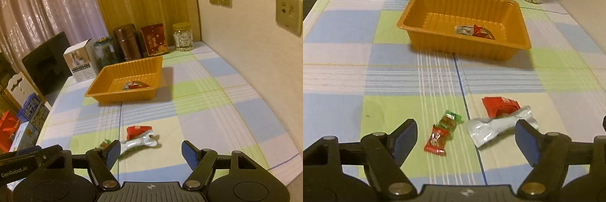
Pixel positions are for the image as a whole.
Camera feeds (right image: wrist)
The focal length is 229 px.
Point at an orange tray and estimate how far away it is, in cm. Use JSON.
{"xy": [443, 18], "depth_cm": 59.4}
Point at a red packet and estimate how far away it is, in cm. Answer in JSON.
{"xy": [500, 107], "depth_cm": 37.4}
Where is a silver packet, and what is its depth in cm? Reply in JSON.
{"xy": [499, 127], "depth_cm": 34.4}
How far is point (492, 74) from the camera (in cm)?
46.8
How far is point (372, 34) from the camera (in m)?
0.49
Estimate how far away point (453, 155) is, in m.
0.32
